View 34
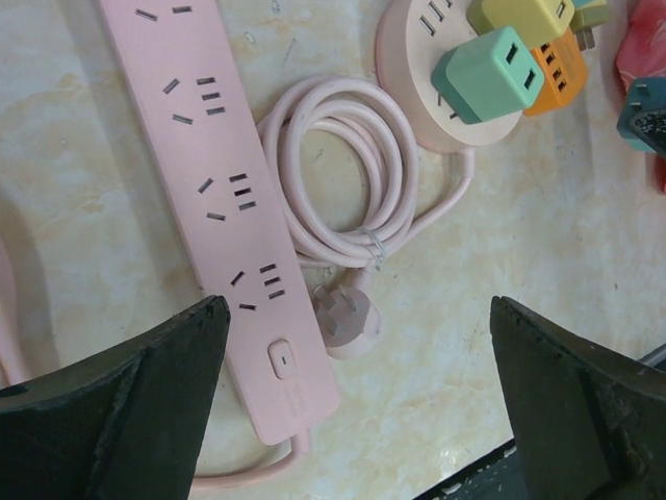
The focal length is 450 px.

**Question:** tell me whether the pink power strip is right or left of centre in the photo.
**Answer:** left

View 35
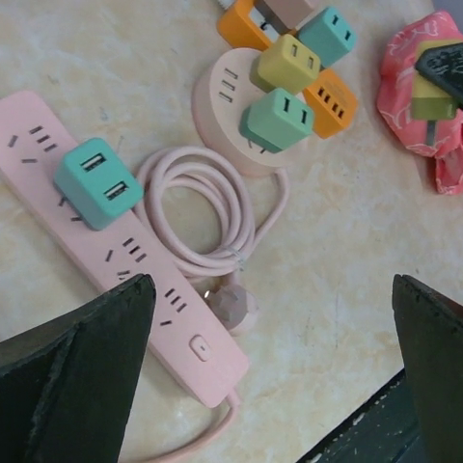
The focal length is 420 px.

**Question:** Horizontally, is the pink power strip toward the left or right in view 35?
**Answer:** left

